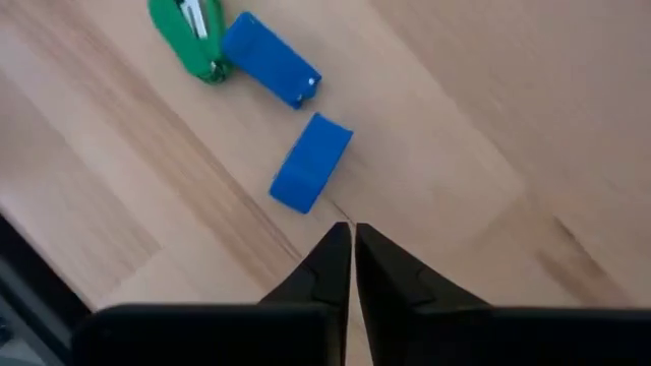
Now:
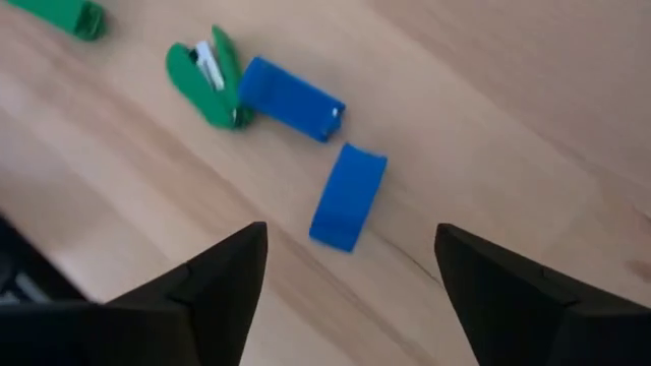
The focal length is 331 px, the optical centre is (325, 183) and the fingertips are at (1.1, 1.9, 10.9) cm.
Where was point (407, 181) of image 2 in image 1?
[367, 157]
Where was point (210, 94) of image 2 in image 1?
[190, 39]
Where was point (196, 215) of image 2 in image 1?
[155, 160]
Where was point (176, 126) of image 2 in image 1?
[146, 66]
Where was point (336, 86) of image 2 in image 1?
[316, 59]
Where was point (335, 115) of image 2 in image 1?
[311, 84]
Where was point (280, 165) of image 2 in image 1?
[249, 123]
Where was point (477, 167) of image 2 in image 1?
[429, 155]
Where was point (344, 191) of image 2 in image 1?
[308, 154]
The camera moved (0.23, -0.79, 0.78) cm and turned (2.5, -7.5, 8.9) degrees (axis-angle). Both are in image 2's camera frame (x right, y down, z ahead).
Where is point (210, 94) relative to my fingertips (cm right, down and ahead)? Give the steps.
In image 1: (190, 39)
Lens distortion: small
Without the rotation = (190, 39) rotated by (-2.5, 7.5, -8.9) degrees = (222, 80)
Disparity in y = 80 - 94 = -14 px
Pixels from centre = 80 - 183 = -103 px
Depth = (focal length * move down - pixels from centre * move ahead) / disparity = (331 * (-0.79) - (-103) * 0.78) / (-14) = (-261.49 - (-80.34)) / (-14) = -181.15 / (-14) = 12.9 cm
Right of the camera = (x - centre x) * depth / focal length = (210 - 325) * 12.9 / 331 = -4.5 cm
Down from the camera = (y - centre y) * depth / focal length = (94 - 183) * 12.9 / 331 = -3.5 cm
Offset = (right, down, depth) - fingertips = (-4.5, -3.5, 12.9) - (1.1, 1.9, 10.9) = (-5.6, -5.4, 2.0) cm
Between the fingers? no
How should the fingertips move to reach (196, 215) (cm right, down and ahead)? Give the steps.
In image 1: (155, 160)
Lens distortion: small
Without the rotation = (155, 160) rotated by (-2.5, 7.5, -8.9) degrees = (206, 197)
Disparity in y = 197 - 215 = -18 px
Pixels from centre = 197 - 183 = 14 px
Depth = (focal length * move down - pixels from centre * move ahead) / disparity = (331 * (-0.79) - 14 * 0.78) / (-18) = (-261.49 - 10.92) / (-18) = -272.41 / (-18) = 15.1 cm
Right of the camera = (x - centre x) * depth / focal length = (196 - 325) * 15.1 / 331 = -5.9 cm
Down from the camera = (y - centre y) * depth / focal length = (215 - 183) * 15.1 / 331 = 1.5 cm
Offset = (right, down, depth) - fingertips = (-5.9, 1.5, 15.1) - (1.1, 1.9, 10.9) = (-7.0, -0.4, 4.2) cm
Between the fingers? no
